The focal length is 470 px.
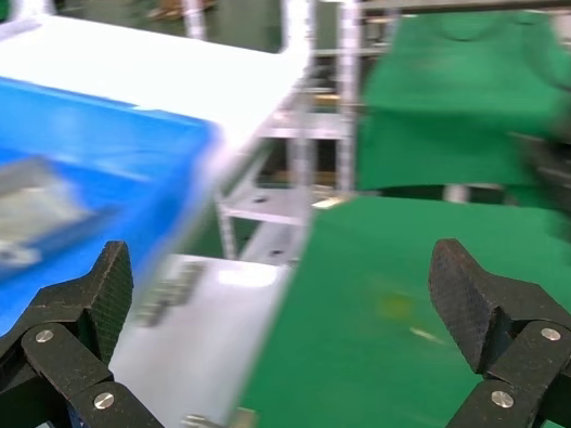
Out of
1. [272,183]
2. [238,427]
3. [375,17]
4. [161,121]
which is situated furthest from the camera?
[375,17]

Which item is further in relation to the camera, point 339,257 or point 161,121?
point 339,257

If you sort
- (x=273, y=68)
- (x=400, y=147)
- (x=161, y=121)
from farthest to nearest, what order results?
(x=400, y=147)
(x=273, y=68)
(x=161, y=121)

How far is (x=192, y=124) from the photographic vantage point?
37.6 cm

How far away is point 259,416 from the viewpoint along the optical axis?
52.9cm

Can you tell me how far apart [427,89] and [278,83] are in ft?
3.133

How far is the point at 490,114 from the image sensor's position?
1.335 metres

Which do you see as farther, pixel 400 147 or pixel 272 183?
pixel 272 183

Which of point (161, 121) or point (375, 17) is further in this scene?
point (375, 17)

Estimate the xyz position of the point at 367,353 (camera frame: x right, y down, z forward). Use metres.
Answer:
(0.103, 0.177, 0.603)

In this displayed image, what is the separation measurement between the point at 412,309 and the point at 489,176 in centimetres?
91.3

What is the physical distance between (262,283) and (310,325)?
0.808 feet

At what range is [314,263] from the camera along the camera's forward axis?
750 mm

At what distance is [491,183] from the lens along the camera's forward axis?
1.445 m

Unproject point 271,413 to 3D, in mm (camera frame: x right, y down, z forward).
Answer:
(-17, 228, 533)

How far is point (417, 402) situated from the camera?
544 millimetres

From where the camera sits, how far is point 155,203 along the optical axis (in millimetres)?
305

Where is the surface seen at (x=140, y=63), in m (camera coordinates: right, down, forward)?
(-0.214, -0.221, 0.679)

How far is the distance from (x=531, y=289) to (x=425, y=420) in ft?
1.491

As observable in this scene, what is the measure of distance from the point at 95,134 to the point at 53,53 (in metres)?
0.395

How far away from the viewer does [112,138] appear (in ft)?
1.323

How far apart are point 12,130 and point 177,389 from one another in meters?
0.434

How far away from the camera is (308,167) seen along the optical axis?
79.7 centimetres
